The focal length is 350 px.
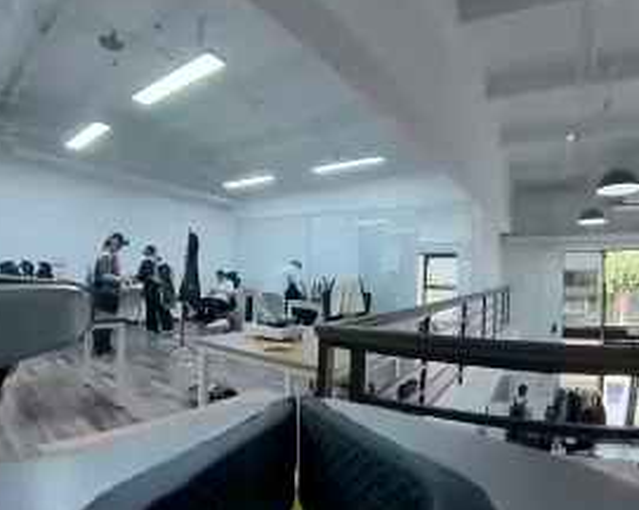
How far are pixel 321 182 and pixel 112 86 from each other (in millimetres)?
3732

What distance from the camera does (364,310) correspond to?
11.389 ft

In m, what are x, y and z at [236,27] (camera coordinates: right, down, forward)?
(-0.832, -2.324, 3.175)

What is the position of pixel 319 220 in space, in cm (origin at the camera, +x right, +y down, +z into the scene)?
(0.1, -60.3, 625.1)

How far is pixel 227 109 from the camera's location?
5032 millimetres

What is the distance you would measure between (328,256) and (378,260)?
0.852 metres

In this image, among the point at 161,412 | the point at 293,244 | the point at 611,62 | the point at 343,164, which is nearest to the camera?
the point at 161,412

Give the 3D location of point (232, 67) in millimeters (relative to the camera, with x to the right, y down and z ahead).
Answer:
(-1055, -2284, 3927)

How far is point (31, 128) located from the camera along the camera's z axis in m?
4.260

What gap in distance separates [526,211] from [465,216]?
50.00 inches

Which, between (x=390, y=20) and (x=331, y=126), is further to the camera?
(x=331, y=126)

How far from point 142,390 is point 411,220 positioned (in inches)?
184.34

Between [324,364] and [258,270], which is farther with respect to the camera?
[258,270]

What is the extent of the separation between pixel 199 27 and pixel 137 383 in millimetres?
3665

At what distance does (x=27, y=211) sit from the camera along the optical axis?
4.655 m

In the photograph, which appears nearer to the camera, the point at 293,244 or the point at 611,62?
the point at 611,62

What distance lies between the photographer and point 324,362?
4.245ft

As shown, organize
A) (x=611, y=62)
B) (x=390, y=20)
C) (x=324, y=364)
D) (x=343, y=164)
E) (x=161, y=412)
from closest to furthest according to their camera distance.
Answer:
(x=324, y=364) < (x=390, y=20) < (x=161, y=412) < (x=611, y=62) < (x=343, y=164)

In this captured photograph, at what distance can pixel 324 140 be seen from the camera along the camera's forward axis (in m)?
5.973

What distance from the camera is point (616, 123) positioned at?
13.085 feet

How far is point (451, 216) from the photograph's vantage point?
582.3 cm

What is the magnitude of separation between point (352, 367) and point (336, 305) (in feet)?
7.629

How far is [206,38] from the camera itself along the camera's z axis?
10.894ft
